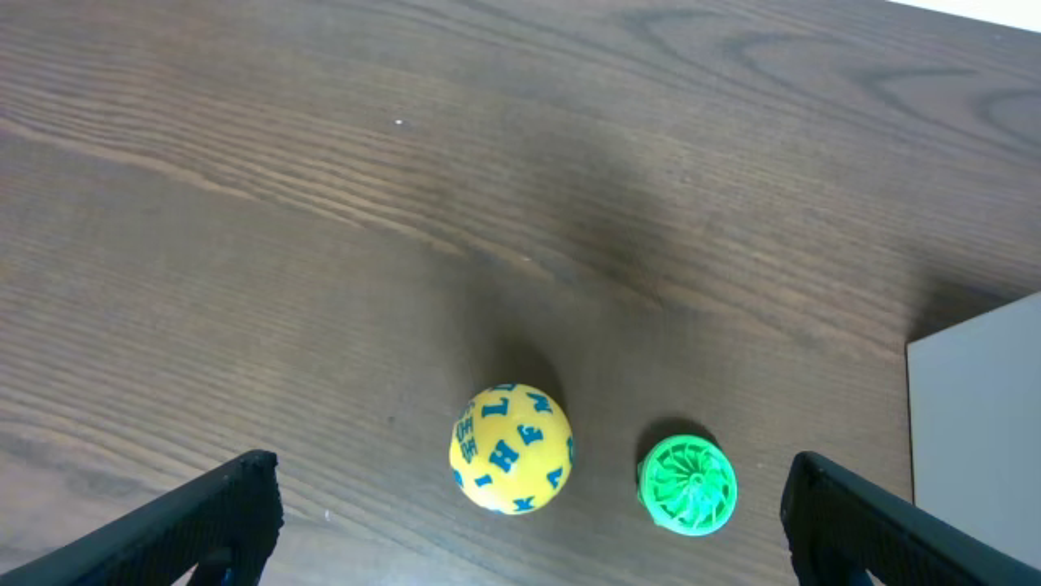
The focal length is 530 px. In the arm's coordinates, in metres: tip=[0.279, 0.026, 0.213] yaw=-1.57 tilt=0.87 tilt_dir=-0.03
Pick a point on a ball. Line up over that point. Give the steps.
Ball: pixel (511, 450)
Where the gripper would land: (504, 506)
Gap right in the image ≈ 0.003 m
Gap up in the image ≈ 0.024 m
Image right, in the arm's axes = (cos(yaw), sin(yaw)) = (cos(-1.57), sin(-1.57)) = (0.001, -1.000)
Image up, in the arm's axes = (-sin(yaw), cos(yaw)) = (1.000, 0.001)
Move = gap right × image right + gap up × image up = 0.003 × (0.001, -1.000) + 0.024 × (1.000, 0.001) = (0.024, -0.003) m
Goal = tip + move = (0.279, 0.026) + (0.024, -0.003) = (0.303, 0.023) m
Length of the move = √(0.024² + (-0.003)²) = 0.024 m
Lined up before the move (within 0.02 m)? 0.024 ≥ 0.02, so no
